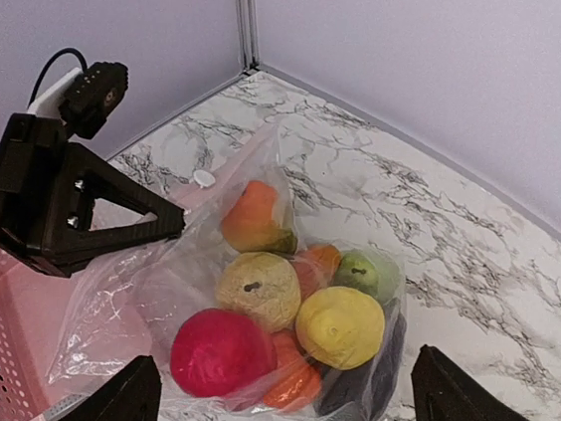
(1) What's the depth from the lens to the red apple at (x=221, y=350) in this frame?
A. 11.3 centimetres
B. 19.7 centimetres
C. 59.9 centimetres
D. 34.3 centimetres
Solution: B
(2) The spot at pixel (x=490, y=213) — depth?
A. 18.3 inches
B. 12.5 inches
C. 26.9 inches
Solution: A
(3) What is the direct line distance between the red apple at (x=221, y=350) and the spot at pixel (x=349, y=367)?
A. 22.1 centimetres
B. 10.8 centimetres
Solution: B
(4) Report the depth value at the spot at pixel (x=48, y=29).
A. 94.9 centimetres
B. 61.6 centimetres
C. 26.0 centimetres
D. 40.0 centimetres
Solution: D
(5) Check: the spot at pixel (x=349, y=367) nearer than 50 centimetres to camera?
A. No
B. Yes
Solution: B
